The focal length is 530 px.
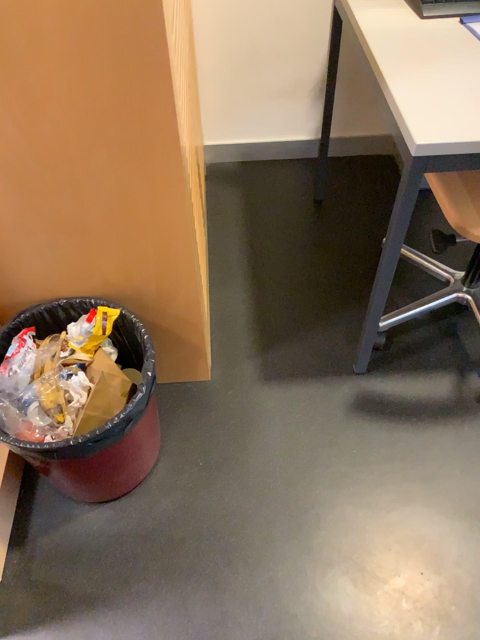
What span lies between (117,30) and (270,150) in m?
1.39

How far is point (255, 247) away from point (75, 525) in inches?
40.2

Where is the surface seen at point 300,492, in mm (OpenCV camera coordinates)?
(146, 428, 1267)

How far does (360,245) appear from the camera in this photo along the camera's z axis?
182cm

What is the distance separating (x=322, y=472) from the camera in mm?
1300

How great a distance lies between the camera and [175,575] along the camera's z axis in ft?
3.81

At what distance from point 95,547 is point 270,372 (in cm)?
62

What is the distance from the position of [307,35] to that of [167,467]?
145 centimetres

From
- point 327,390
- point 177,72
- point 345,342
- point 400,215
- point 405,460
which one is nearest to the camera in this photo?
point 177,72

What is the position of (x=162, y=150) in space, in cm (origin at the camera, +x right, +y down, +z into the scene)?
(-13, -28, 91)

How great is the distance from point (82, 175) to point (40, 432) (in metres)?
0.52

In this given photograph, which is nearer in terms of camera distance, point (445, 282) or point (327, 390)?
point (327, 390)

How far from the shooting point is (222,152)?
2.10 meters

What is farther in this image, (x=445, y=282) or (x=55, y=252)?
(x=445, y=282)

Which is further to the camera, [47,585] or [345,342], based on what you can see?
[345,342]

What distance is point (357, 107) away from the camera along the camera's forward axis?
6.45 feet

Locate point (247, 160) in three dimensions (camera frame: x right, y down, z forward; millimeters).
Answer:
(34, -612, 2117)

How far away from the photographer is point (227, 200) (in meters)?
1.98

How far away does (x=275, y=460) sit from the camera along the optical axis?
1324 millimetres

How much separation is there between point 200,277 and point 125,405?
0.32 m

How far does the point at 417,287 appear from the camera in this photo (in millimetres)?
1647

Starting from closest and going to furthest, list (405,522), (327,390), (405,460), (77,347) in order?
(77,347)
(405,522)
(405,460)
(327,390)

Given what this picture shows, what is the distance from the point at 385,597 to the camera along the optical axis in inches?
44.2
